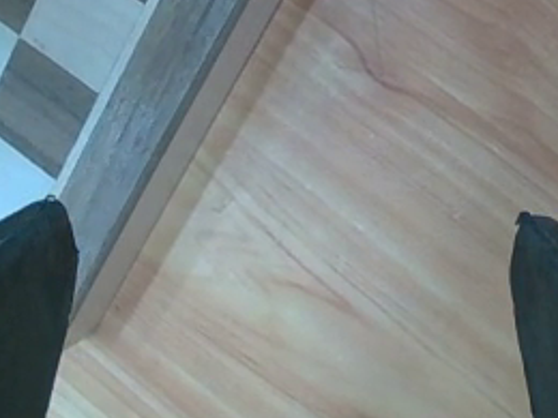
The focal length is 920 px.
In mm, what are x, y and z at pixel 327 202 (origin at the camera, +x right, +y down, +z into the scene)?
(14, -2, 268)

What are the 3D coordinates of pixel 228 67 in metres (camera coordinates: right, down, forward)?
(-0.014, -0.040, 0.257)

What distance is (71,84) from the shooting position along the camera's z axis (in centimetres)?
26.2

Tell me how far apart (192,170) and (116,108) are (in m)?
0.035

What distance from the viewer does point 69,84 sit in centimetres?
26.2

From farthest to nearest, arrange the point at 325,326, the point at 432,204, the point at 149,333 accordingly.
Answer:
1. the point at 149,333
2. the point at 325,326
3. the point at 432,204

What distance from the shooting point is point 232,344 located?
0.949 feet

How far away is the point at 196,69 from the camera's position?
246 millimetres

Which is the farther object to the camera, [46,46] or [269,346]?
[269,346]

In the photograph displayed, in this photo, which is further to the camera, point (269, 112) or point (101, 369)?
point (101, 369)

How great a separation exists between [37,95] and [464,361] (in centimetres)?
14.3

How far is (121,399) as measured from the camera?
30.9 centimetres

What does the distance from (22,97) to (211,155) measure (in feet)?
0.188

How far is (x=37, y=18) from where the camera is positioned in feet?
0.859

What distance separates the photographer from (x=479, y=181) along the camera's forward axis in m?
0.250

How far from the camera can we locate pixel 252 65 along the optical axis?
0.268m

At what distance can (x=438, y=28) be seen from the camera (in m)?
0.245

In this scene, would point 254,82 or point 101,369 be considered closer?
point 254,82

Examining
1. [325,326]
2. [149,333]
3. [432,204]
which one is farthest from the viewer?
[149,333]

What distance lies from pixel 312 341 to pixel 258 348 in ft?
0.058

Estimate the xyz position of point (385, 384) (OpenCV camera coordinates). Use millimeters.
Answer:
(31, 51, 273)

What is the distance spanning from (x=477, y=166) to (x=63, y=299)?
0.137m

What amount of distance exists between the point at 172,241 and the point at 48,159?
0.152 feet
